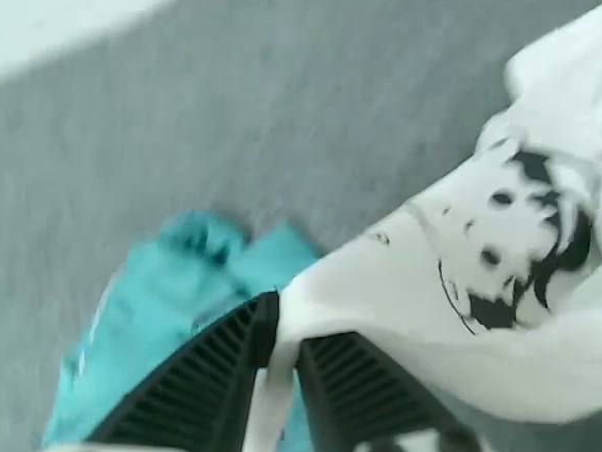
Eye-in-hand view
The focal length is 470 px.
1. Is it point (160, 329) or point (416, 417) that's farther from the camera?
Point (160, 329)
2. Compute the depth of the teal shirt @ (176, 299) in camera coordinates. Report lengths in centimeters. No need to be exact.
Approximately 28 centimetres
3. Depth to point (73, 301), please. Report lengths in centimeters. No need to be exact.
Approximately 34 centimetres
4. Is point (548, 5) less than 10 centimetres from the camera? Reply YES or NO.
NO
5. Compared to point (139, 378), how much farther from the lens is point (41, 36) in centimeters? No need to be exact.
Approximately 16 centimetres
